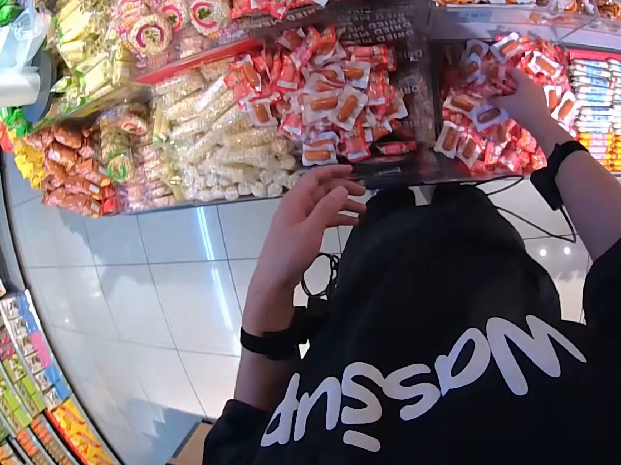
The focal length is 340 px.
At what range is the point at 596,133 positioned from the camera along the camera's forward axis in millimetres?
516

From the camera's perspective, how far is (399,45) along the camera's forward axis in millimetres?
539

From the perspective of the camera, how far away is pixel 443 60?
59.3 cm

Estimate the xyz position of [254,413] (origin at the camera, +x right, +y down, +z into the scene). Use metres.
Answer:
(-0.068, 0.200, 0.342)

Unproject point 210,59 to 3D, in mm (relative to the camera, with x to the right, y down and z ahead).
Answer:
(-201, -324, 576)

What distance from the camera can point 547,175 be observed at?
40.9 centimetres

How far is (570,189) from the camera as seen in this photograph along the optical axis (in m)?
0.354

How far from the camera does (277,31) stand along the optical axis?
0.490 m

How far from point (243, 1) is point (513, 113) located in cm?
47.1

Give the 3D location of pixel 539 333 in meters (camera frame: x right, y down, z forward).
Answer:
(0.169, 0.077, 0.207)

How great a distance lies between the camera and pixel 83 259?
6.808 ft

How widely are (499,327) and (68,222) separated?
8.448 feet

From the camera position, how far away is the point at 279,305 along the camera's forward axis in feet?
1.158

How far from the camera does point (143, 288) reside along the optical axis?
79.10 inches

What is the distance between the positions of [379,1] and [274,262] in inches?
16.82
